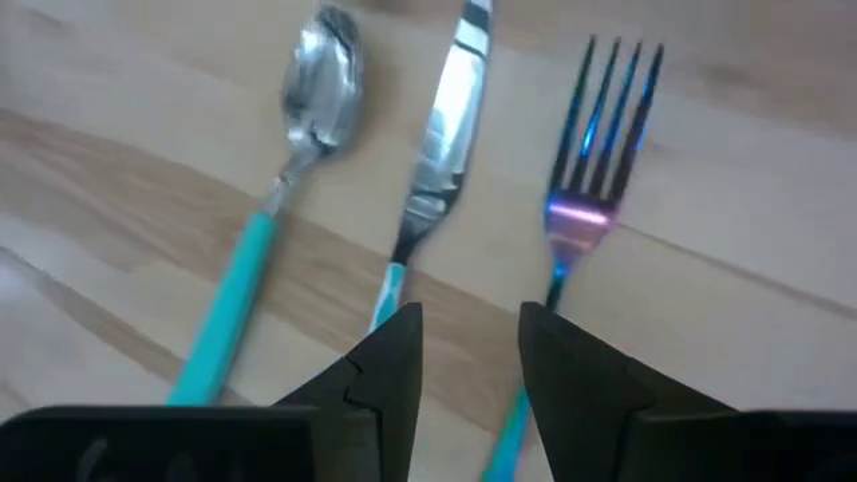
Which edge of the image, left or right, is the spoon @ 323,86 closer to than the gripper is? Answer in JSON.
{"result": "left"}
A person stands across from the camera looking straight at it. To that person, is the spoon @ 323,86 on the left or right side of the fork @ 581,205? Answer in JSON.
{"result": "right"}
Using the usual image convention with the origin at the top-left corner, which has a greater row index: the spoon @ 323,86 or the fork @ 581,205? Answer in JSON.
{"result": "the fork"}
